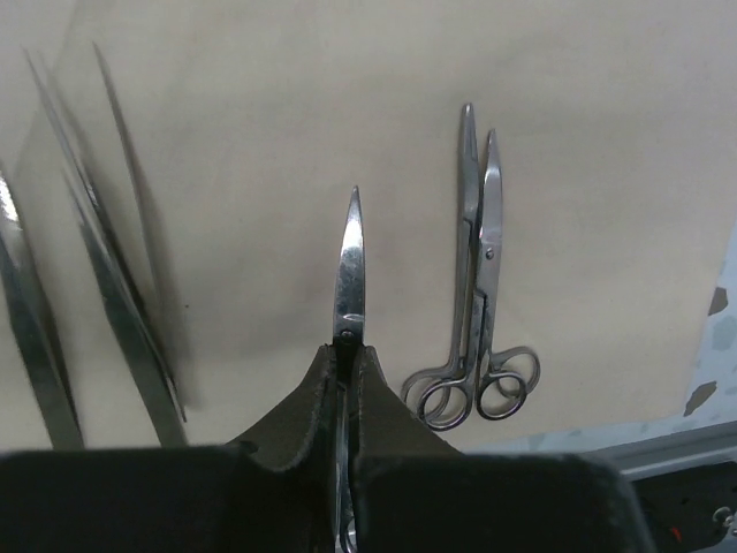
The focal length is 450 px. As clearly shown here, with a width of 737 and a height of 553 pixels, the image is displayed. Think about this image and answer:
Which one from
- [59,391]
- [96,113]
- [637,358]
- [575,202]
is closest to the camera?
[96,113]

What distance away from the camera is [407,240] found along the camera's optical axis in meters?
0.177

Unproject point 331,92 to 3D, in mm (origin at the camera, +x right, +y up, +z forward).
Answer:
(-15, 63, 150)

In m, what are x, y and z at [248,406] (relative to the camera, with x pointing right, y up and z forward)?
(-0.054, -0.053, 0.190)

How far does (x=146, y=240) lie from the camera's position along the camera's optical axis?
0.507ft

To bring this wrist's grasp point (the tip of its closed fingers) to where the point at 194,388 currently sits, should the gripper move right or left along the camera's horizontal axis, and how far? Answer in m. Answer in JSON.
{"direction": "left", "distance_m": 0.066}

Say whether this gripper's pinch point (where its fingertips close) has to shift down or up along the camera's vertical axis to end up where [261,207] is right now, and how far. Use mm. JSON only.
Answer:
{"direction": "up", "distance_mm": 50}

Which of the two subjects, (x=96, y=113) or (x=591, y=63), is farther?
(x=591, y=63)

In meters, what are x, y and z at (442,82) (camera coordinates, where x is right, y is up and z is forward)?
(0.023, 0.070, 0.157)

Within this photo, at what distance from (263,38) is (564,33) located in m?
0.107

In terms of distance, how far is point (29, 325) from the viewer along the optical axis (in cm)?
15.6

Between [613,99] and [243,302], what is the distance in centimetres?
16.4

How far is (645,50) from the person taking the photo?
0.170m

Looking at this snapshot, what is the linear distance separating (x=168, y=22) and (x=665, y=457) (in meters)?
0.339

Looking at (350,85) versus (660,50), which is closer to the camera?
(350,85)

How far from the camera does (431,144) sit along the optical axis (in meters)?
0.165

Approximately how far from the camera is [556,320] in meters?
0.211

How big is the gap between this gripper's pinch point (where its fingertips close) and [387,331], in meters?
0.045

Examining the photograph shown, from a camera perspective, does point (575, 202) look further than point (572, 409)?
No

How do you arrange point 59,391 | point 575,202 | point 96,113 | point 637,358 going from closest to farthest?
1. point 96,113
2. point 59,391
3. point 575,202
4. point 637,358

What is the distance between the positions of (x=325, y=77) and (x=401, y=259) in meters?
0.072

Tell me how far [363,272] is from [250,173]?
53 millimetres

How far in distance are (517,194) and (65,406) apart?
19.5 centimetres

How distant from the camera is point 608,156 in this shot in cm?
18.4

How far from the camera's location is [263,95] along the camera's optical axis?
14.5 cm

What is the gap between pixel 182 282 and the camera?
163 mm

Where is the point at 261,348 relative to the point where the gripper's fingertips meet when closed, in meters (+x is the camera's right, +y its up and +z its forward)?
(-0.038, -0.003, 0.033)
